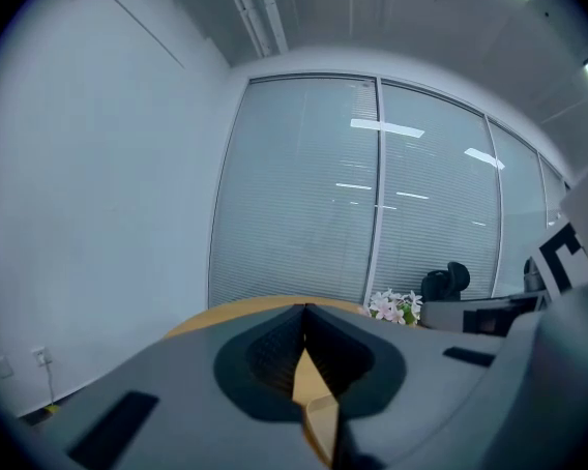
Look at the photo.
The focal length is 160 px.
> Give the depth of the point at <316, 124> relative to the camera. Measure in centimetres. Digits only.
86.9
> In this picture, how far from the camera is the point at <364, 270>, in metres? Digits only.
0.833
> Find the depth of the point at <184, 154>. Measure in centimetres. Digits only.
78.7
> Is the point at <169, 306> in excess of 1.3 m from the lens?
No
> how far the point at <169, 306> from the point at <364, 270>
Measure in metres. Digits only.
1.202
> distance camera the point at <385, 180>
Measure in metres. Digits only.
0.799
